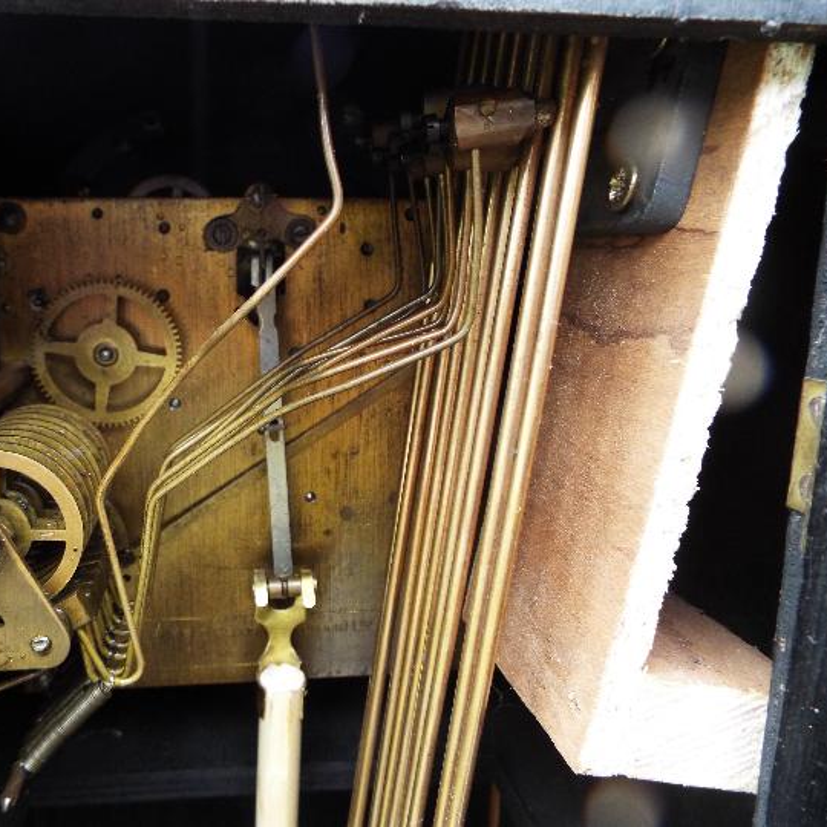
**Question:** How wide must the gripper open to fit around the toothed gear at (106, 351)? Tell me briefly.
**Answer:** 48 mm or so.

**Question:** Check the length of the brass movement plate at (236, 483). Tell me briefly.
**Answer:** Approximately 172 mm.

